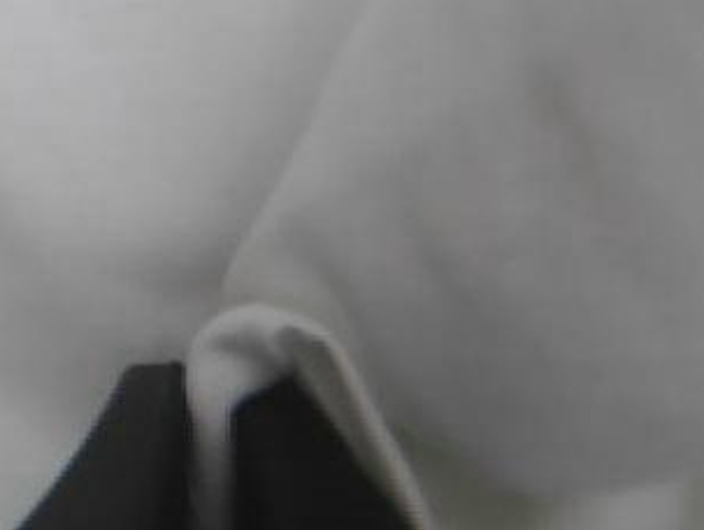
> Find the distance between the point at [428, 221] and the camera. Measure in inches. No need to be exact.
5
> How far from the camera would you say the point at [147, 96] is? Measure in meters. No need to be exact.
0.12
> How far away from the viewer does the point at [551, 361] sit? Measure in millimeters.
121
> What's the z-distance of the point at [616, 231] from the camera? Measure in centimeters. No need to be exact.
12
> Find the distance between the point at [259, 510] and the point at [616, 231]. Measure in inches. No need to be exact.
2
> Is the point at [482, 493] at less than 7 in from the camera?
Yep.
